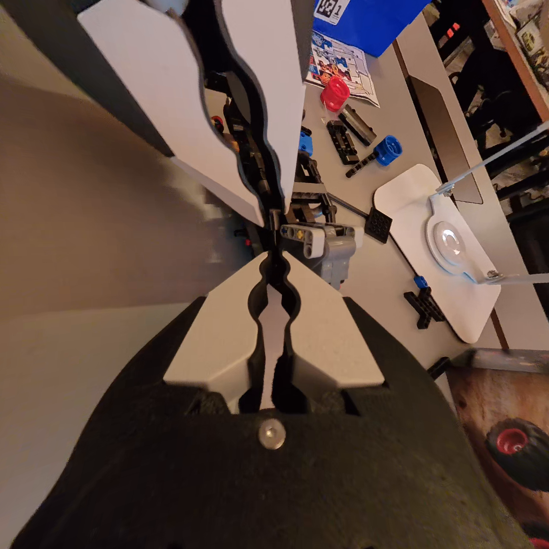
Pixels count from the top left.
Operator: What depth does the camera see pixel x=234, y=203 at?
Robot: roughly 12.1 centimeters
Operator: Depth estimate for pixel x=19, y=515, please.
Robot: roughly 10.8 centimeters
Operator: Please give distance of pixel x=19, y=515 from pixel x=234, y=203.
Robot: roughly 18.0 centimeters
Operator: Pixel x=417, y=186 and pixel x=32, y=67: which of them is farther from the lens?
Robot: pixel x=417, y=186
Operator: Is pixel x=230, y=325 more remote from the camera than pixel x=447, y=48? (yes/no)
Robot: no
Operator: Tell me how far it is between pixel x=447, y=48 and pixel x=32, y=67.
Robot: roughly 265.4 centimeters
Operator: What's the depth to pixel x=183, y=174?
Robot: roughly 18.8 centimeters
